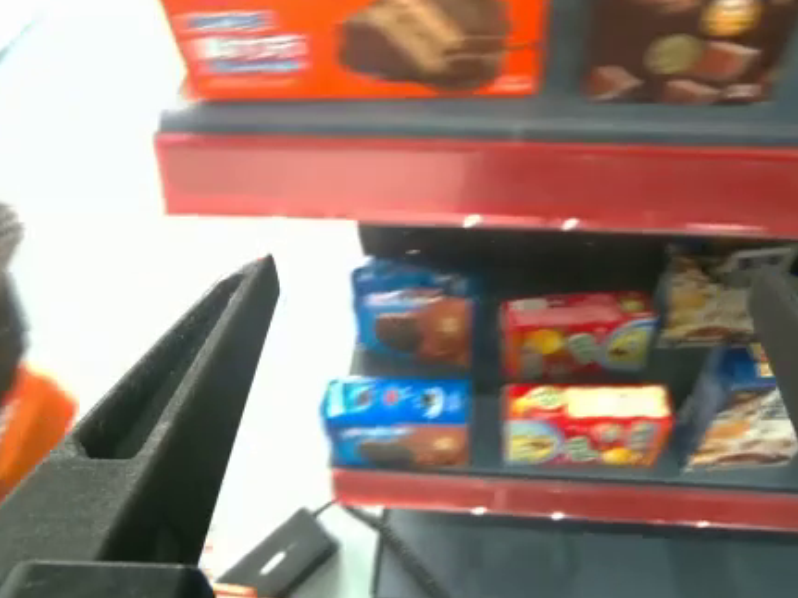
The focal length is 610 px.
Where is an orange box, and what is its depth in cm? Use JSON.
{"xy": [286, 37], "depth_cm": 26.7}
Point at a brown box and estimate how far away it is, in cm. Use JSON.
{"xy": [693, 32], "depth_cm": 25.4}
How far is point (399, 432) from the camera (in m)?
0.553
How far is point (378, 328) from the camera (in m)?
0.667
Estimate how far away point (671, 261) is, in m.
0.589
